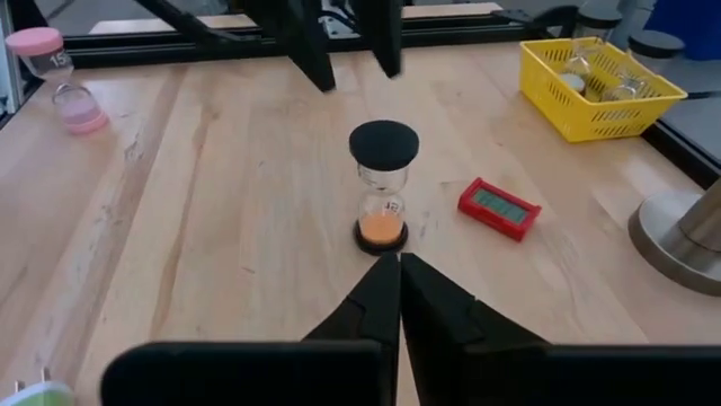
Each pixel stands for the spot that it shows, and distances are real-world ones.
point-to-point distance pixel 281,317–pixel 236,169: 18 cm
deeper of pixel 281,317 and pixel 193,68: Pixel 193,68
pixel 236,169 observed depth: 37 cm
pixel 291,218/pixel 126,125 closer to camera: Pixel 291,218
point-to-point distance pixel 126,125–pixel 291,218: 25 cm
